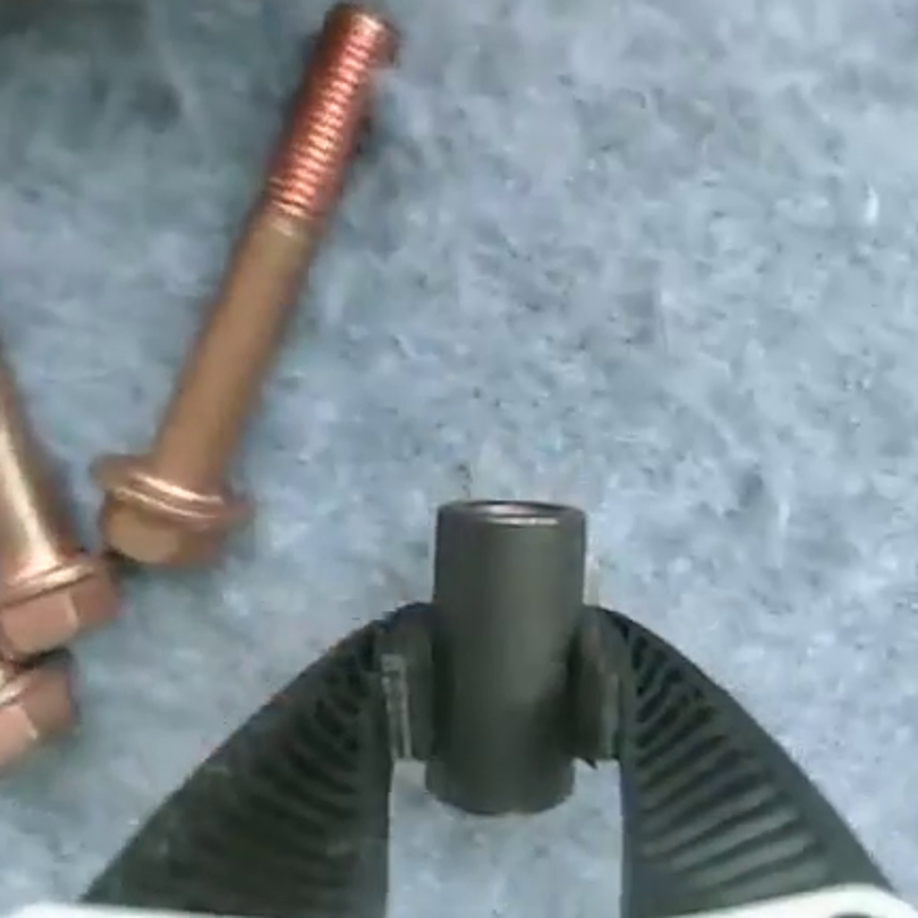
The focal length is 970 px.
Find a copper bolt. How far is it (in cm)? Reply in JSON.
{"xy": [169, 512], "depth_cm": 11.8}
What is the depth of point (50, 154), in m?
0.125
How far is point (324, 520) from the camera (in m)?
0.133
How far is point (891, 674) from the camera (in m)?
0.140
